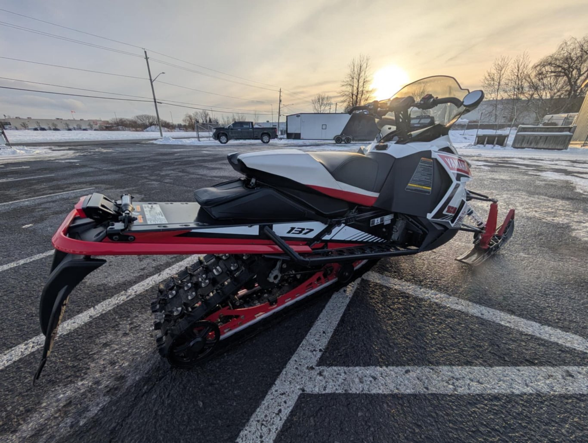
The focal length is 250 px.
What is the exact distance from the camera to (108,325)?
81.1 inches

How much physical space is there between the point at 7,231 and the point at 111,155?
12.5 meters

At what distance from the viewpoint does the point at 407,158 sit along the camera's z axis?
226 centimetres

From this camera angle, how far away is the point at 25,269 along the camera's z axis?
2822 mm

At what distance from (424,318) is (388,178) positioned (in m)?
1.28

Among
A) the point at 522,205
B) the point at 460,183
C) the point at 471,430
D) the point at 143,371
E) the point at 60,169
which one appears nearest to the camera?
the point at 471,430

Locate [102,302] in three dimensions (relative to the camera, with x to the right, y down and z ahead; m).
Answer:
(-1.83, 0.77, 2.34)

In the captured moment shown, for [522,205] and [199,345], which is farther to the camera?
[522,205]

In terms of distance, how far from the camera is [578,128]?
2245cm

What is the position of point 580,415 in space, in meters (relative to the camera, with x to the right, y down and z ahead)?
(1.68, 1.14, 1.44)

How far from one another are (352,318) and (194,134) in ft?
164

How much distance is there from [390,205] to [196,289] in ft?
5.73

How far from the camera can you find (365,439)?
1323 millimetres

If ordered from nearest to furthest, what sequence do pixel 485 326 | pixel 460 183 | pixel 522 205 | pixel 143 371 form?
pixel 143 371, pixel 485 326, pixel 460 183, pixel 522 205

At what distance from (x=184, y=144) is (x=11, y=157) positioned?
11.5 meters

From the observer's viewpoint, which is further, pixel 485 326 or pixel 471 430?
pixel 485 326

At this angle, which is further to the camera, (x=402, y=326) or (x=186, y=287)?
(x=402, y=326)

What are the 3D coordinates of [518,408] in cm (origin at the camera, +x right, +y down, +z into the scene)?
(136, 113, 148)

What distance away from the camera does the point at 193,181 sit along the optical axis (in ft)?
24.0

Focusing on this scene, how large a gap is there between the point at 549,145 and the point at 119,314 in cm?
2625

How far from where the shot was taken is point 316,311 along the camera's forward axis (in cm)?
227

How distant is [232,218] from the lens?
1.71m

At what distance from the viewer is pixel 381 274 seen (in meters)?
2.84
